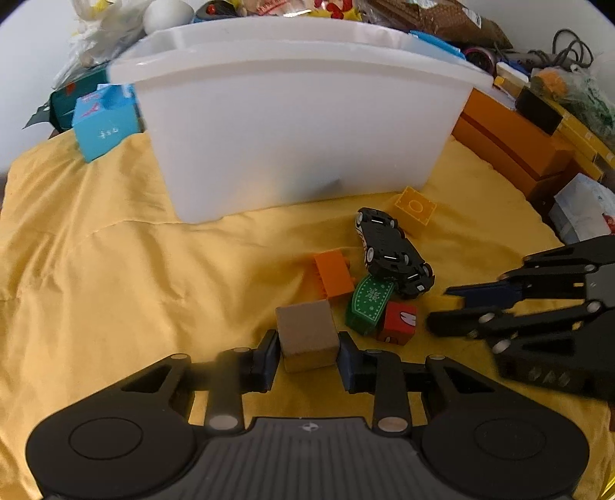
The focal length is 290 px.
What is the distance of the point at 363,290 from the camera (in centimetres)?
16.8

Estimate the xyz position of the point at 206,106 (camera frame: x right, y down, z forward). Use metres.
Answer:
(-0.055, -0.092, 0.132)

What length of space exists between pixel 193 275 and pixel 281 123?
11.2cm

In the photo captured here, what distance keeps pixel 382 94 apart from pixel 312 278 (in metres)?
0.129

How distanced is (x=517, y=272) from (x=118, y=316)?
0.818ft

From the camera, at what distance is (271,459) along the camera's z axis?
4.9 cm

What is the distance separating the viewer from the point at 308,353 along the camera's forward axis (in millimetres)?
131

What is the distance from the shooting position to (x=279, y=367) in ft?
0.502

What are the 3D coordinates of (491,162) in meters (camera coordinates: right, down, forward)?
(0.246, -0.147, 0.306)

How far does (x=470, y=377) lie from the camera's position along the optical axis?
0.252 feet

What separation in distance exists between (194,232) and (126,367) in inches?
4.20

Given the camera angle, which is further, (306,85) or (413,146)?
(413,146)

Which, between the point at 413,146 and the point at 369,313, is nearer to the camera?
the point at 369,313

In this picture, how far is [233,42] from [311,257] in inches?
5.49

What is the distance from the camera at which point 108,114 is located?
0.738ft

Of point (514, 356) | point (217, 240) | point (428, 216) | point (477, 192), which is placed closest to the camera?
point (514, 356)

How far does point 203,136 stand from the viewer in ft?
0.489

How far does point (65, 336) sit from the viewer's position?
0.454 ft

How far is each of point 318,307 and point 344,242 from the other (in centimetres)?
7.6

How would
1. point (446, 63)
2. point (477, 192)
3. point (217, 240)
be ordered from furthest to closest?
point (477, 192) > point (217, 240) > point (446, 63)

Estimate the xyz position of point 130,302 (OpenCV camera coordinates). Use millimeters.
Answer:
(-114, 19, 159)

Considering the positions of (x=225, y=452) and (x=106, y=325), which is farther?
(x=106, y=325)

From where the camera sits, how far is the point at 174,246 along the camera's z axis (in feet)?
0.621
